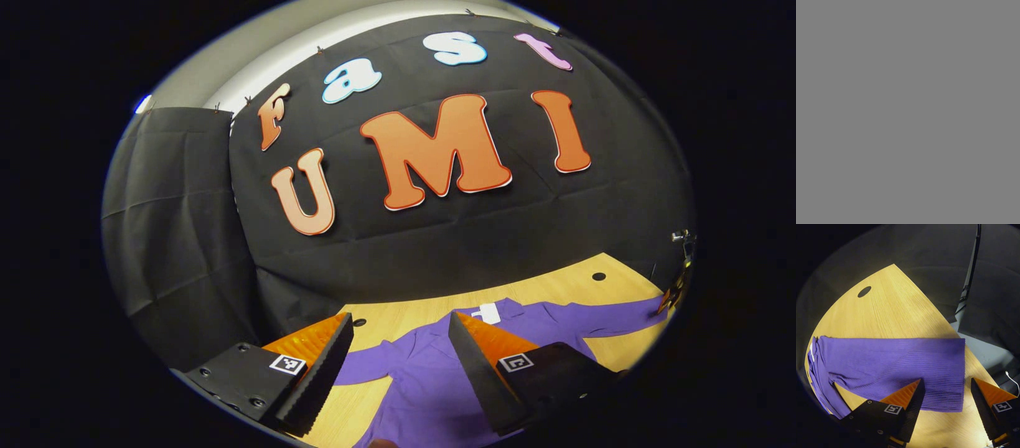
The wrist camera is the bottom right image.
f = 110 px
Which has the lower depth value, the spot at column 922, row 339 or the table at pixel column 887, row 307? The spot at column 922, row 339
Is the spot at column 910, row 394 in front of the outstretched sleeve at pixel column 891, row 365, as seen from the camera? Yep
What's the distance to the spot at column 906, row 305 from the camera position? A rough figure will do. ~20 centimetres
